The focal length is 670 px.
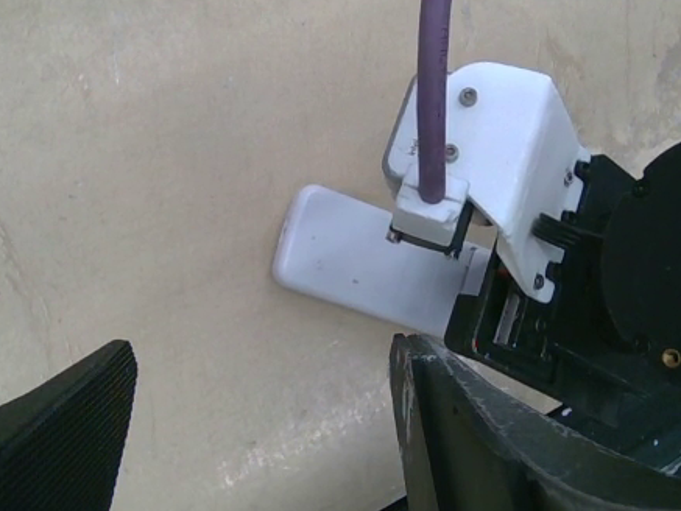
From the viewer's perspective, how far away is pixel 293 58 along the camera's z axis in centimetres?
35.6

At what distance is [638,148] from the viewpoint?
43.4cm

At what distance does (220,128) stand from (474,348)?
17.7cm

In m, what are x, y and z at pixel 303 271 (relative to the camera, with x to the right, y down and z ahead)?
(-0.019, 0.008, 0.332)

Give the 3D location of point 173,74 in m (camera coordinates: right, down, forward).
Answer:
(-0.085, -0.092, 0.333)

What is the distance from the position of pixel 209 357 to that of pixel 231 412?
2.9cm

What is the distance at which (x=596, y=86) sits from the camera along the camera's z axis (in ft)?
1.39

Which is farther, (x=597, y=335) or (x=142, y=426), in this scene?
(x=142, y=426)

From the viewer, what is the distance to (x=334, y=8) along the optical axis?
36.5cm

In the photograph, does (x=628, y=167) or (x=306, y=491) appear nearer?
(x=306, y=491)

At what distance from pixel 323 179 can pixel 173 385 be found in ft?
0.43

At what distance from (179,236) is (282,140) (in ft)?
0.24

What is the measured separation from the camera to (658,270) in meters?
0.15

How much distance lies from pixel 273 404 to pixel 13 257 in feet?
0.47

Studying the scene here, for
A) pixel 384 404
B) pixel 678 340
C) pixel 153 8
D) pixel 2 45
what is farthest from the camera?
pixel 384 404

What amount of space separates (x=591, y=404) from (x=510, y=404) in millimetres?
193

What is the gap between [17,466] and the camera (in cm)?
8.5

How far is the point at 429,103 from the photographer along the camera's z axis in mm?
160

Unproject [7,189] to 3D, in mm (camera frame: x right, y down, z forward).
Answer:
(-156, -31, 303)

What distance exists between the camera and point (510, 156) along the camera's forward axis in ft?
0.66

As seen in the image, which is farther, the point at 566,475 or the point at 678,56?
the point at 678,56

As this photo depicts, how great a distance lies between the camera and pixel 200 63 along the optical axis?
0.34 meters

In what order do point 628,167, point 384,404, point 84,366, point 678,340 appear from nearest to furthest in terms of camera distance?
point 84,366 < point 678,340 < point 384,404 < point 628,167
